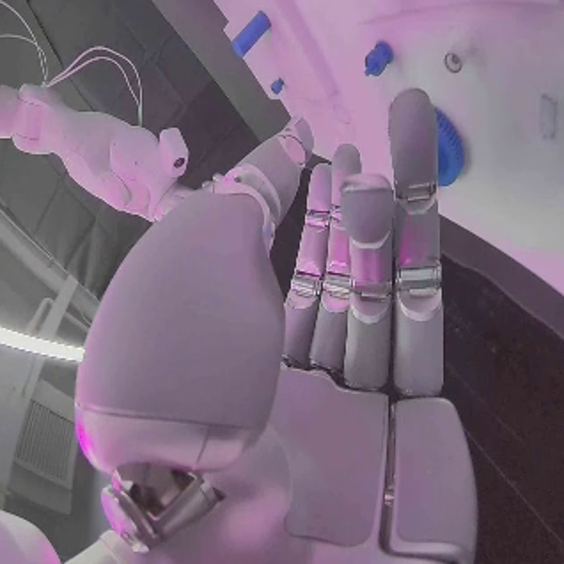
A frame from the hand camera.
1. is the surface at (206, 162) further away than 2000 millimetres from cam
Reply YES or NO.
NO
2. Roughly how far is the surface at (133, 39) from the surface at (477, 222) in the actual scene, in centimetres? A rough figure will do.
139 centimetres
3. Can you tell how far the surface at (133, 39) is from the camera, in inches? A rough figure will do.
30 inches
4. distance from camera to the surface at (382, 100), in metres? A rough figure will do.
0.15 metres
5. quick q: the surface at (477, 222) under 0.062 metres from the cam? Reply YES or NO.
NO
